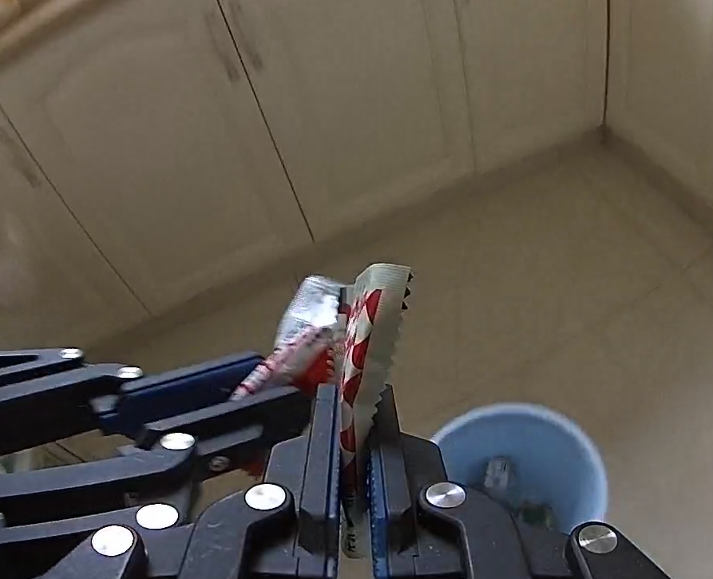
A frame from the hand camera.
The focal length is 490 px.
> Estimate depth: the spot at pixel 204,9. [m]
0.713 m
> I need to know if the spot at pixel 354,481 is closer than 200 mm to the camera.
Yes
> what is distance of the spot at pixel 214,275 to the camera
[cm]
113.0 cm
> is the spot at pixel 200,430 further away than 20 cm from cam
No
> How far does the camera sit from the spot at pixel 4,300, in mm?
929 mm
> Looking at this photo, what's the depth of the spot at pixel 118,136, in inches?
31.8 in
